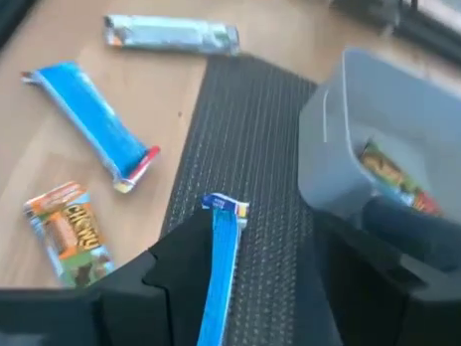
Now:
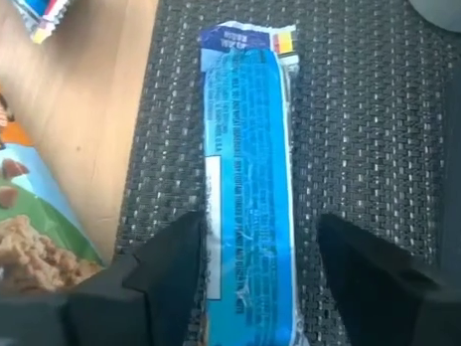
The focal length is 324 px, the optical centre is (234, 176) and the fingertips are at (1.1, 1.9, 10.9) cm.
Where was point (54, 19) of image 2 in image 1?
[133, 182]
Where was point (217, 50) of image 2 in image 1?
[209, 206]
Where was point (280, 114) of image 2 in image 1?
[233, 249]
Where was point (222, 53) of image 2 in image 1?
[211, 209]
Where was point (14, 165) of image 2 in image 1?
[105, 256]
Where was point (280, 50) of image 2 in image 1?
[239, 214]
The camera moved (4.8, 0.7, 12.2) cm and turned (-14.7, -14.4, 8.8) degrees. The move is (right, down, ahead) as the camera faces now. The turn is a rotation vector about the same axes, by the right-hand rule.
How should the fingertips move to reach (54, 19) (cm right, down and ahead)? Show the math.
Match in image 1: (133, 182)
Lens distortion: small
Corrected for the turn = (133, 182) rotated by (14.7, 14.4, -8.8) degrees = (212, 108)
Shift in x = 212 - 54 = 158 px
Pixels from centre = 212 - 234 = -22 px
Depth = (focal length × move right - pixels from centre × move ahead) / shift = (324 × 4.8 - (-22) × 12.2) / 158 = (1555.2 - (-268.4)) / 158 = 1823.6 / 158 = 11.5 cm
Right of the camera = (x - centre x) × depth / focal length = (54 - 234) × 11.5 / 324 = -6.4 cm
Down from the camera = (y - centre y) × depth / focal length = (19 - 176) × 11.5 / 324 = -5.6 cm
Offset = (right, down, depth) - fingertips = (-6.4, -5.6, 11.5) - (1.1, 1.9, 10.9) = (-7.5, -7.5, 0.6) cm
Between the fingers? no
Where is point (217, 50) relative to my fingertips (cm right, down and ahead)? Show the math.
Match in image 1: (209, 206)
Lens distortion: small
Corrected for the turn = (209, 206) rotated by (14.7, 14.4, -8.8) degrees = (290, 119)
Shift in x = 290 - 217 = 73 px
Pixels from centre = 290 - 234 = 56 px
Depth = (focal length × move right - pixels from centre × move ahead) / shift = (324 × 4.8 - 56 × 12.2) / 73 = (1555.2 - 683.2) / 73 = 872 / 73 = 11.9 cm
Right of the camera = (x - centre x) × depth / focal length = (217 - 234) × 11.9 / 324 = -0.6 cm
Down from the camera = (y - centre y) × depth / focal length = (50 - 176) × 11.9 / 324 = -4.6 cm
Offset = (right, down, depth) - fingertips = (-0.6, -4.6, 11.9) - (1.1, 1.9, 10.9) = (-1.7, -6.5, 1.0) cm
Between the fingers? no
